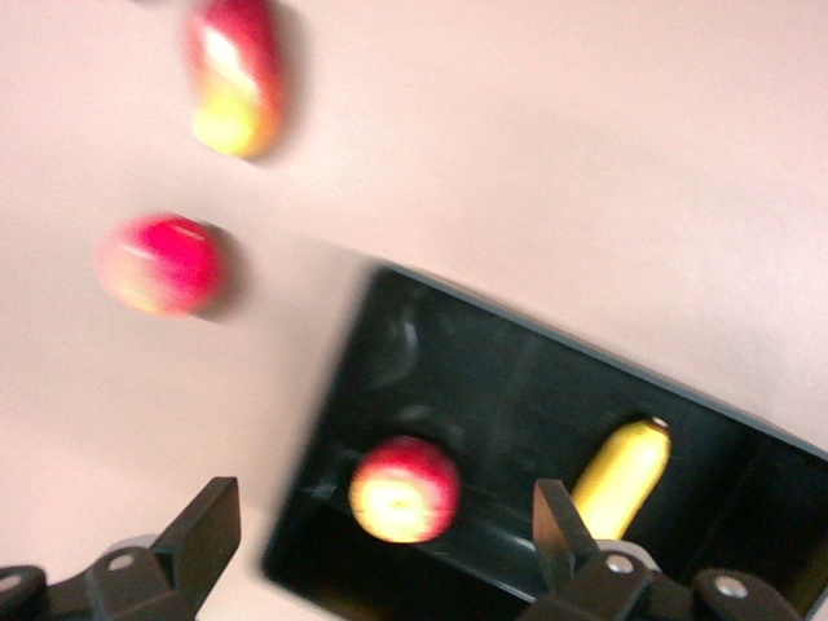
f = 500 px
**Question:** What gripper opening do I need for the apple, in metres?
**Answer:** ~0.080 m

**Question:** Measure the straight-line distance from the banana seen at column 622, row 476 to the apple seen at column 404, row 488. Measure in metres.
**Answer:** ~0.155 m

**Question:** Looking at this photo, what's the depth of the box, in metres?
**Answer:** ~0.393 m

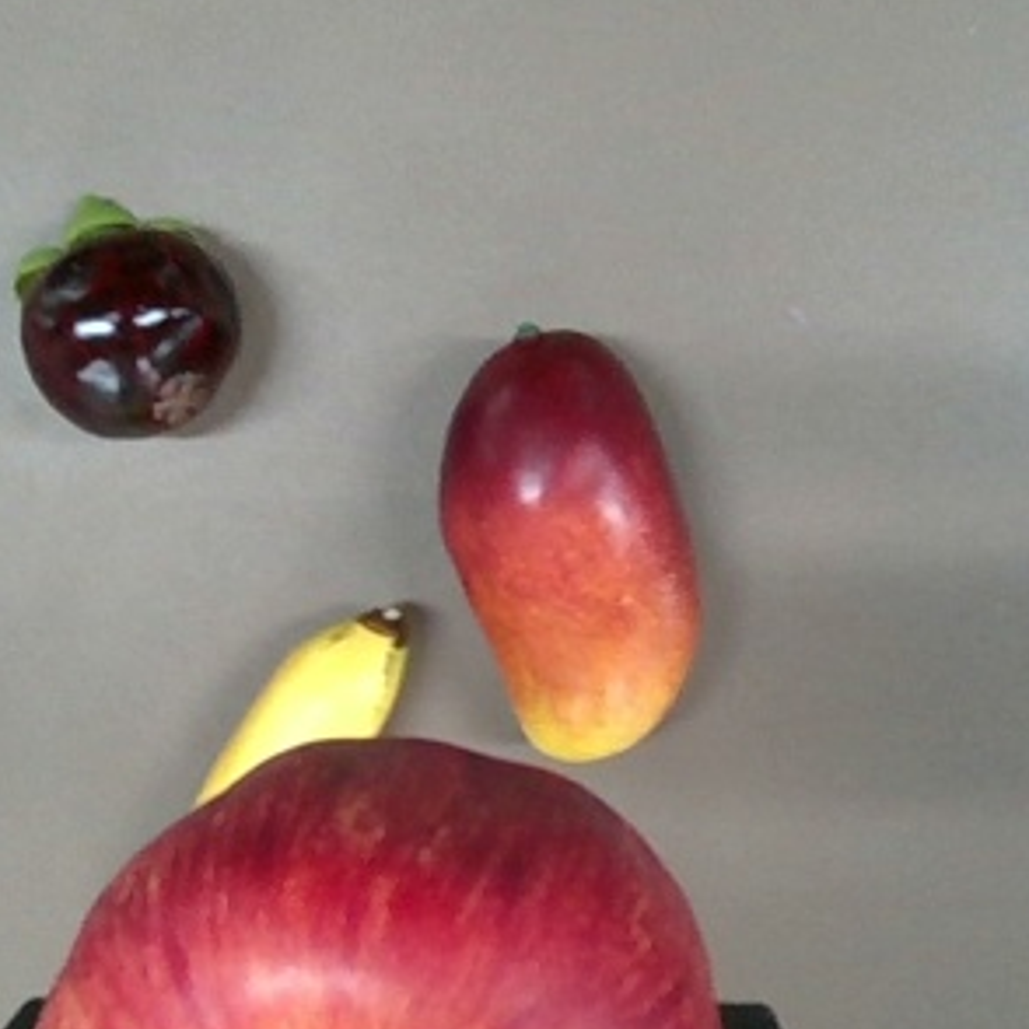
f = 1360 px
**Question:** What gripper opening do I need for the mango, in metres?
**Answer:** ~0.064 m

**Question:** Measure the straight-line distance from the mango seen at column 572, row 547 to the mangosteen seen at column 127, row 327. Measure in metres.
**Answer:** ~0.133 m

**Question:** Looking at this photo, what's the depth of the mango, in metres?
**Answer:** ~0.363 m

